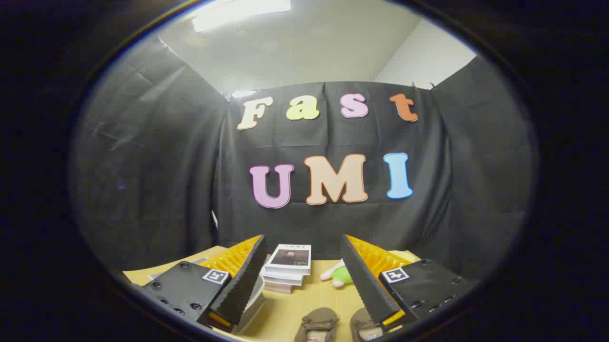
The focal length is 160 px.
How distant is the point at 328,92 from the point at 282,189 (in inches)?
34.60

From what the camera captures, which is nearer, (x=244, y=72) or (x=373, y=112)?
(x=373, y=112)

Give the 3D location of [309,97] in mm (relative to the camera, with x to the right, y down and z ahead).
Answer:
(6, -689, 1029)

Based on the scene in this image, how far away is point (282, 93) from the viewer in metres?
1.076

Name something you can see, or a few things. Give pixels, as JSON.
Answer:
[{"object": "table", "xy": [290, 308]}]

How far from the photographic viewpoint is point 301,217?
0.932 meters

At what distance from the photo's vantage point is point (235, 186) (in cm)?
102.0

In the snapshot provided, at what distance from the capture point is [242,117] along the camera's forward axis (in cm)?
110.2

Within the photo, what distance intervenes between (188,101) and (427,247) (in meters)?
1.985

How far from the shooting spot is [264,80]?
5.108ft

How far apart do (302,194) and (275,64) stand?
1953 mm

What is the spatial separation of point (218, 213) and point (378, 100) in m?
1.501

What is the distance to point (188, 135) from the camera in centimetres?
77.4

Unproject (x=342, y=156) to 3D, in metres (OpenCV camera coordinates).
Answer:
(0.212, -0.148, 0.931)

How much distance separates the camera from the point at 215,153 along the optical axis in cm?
104.5

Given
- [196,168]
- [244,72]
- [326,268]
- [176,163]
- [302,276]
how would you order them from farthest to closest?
[244,72]
[196,168]
[176,163]
[326,268]
[302,276]

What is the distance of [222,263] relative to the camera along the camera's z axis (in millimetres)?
82

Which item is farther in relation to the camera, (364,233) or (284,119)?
(284,119)
